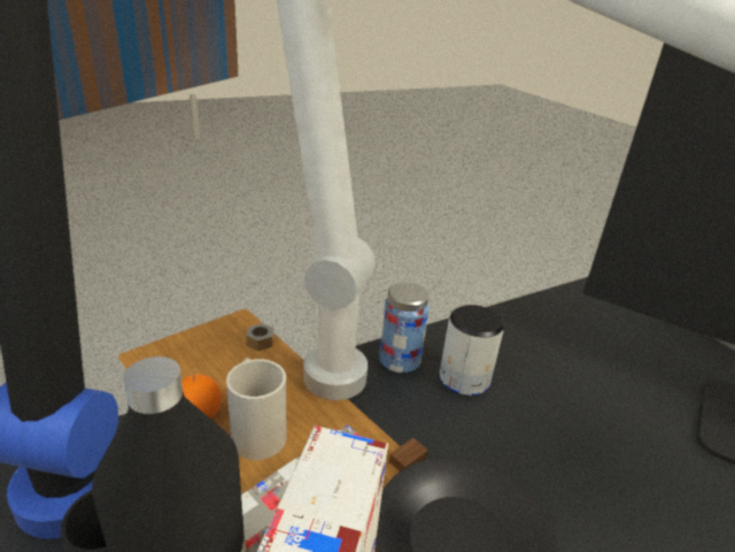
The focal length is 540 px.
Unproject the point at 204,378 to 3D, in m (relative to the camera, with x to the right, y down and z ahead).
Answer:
(-0.203, 0.128, 0.674)

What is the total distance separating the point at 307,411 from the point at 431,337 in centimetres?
25.6

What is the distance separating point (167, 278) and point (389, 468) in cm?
175.6

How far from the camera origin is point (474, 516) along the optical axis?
0.590 metres

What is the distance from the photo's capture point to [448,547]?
556mm

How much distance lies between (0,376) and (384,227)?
5.637 ft

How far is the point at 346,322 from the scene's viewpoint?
68.9cm

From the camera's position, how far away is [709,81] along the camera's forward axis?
609 millimetres

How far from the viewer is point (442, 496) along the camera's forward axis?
23.97 inches

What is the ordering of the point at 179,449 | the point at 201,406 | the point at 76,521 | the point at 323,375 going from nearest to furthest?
the point at 179,449 < the point at 76,521 < the point at 201,406 < the point at 323,375

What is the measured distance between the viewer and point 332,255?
0.640 m

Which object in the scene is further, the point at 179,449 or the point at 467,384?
the point at 467,384

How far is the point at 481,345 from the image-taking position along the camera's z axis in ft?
2.337

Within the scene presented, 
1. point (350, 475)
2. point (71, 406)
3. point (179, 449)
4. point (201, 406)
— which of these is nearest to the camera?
point (179, 449)

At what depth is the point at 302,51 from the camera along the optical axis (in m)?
0.537

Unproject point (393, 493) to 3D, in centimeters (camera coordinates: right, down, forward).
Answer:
(2.8, 23.9, 59.1)

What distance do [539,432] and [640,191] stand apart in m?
0.339

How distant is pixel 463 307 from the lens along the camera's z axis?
2.477 ft

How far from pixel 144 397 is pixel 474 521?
1.398ft

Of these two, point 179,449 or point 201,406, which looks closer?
point 179,449

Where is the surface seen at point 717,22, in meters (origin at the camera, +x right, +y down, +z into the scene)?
(0.244, -0.176, 0.376)

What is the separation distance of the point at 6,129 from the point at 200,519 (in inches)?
12.51

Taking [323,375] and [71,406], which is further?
[323,375]
